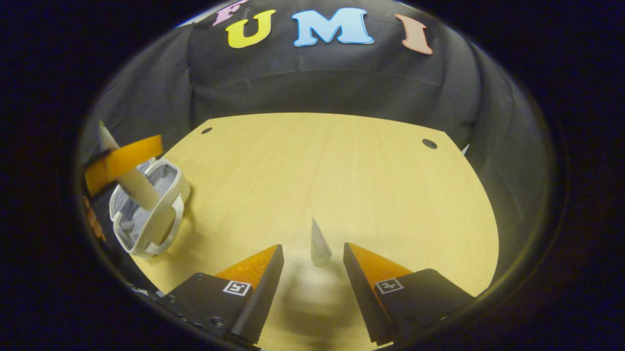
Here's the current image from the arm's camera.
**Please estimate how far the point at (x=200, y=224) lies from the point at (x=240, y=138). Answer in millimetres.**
Straight line: 334 millimetres.

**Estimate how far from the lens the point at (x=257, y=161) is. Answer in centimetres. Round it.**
Approximately 34 centimetres.

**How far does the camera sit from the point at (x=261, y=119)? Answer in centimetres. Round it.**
Around 55 centimetres.

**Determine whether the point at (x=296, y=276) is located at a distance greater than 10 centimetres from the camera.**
Yes.

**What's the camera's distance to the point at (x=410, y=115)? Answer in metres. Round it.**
Around 0.50 metres.

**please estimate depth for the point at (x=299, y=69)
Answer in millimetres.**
Roughly 477 millimetres from the viewpoint.

